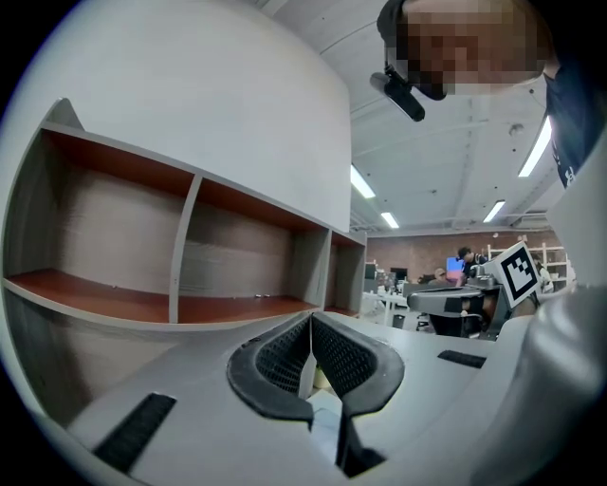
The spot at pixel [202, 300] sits 24.6 centimetres from the camera.
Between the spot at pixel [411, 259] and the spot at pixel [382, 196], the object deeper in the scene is the spot at pixel [411, 259].
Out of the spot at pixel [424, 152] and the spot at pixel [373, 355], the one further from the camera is the spot at pixel [424, 152].
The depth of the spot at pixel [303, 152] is 49.7 centimetres.
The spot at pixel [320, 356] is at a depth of 8.9 centimetres.
